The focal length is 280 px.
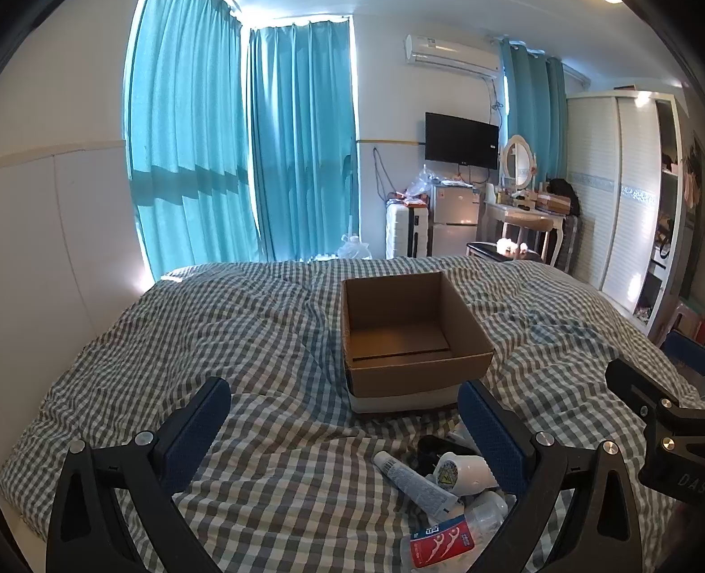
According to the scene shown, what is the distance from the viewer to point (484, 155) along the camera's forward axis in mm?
2123

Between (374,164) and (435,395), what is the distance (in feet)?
7.36

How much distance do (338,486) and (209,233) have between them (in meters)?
1.57

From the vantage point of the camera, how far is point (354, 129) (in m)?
2.16

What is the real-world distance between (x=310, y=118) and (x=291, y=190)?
692 millimetres

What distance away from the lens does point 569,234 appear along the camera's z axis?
2.06 meters

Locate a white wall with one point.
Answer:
[63, 241]

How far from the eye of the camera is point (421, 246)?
209.3 centimetres

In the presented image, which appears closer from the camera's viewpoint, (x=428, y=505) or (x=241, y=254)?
(x=428, y=505)

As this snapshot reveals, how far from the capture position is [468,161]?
2.15 m

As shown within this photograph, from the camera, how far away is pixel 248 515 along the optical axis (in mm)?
156

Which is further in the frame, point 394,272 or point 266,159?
point 266,159

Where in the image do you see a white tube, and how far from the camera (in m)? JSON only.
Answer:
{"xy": [413, 481], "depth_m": 0.220}

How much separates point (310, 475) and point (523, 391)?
31.9 cm

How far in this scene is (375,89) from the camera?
6.370ft

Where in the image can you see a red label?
(444, 540)

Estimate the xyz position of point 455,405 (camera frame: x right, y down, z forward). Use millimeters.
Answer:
(148, 167, 348)

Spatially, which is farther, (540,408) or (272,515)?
(540,408)

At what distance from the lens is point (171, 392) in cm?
33.3

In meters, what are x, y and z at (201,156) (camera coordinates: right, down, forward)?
(-0.843, -0.749, 1.272)
